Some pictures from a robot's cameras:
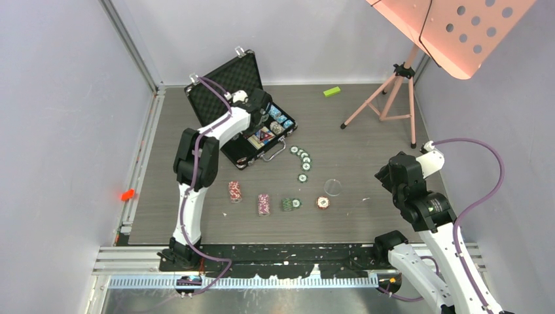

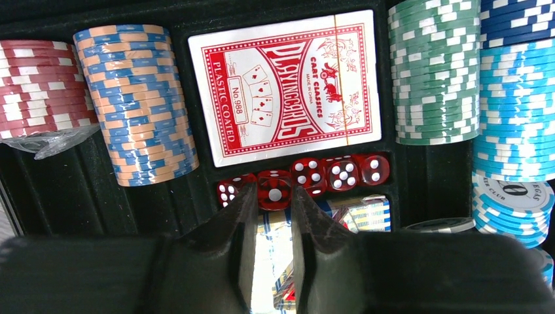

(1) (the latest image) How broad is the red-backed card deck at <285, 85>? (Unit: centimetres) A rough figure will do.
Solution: 9 cm
